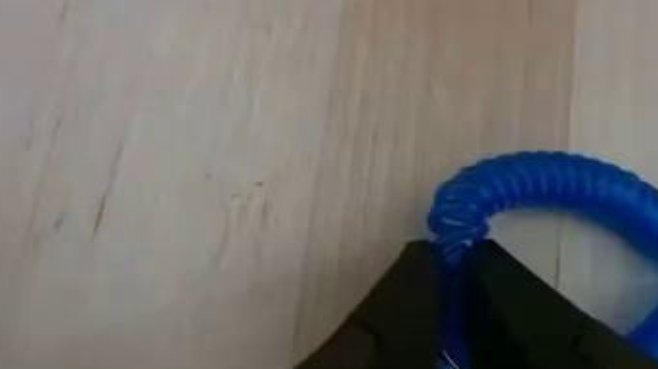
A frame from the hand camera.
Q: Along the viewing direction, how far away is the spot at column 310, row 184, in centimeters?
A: 10cm
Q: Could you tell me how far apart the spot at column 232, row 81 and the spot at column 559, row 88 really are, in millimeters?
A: 57mm
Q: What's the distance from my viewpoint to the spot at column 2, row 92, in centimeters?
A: 10cm
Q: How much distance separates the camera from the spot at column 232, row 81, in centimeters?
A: 10cm
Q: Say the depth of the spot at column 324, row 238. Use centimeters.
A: 9cm
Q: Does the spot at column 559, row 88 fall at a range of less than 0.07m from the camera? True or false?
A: False
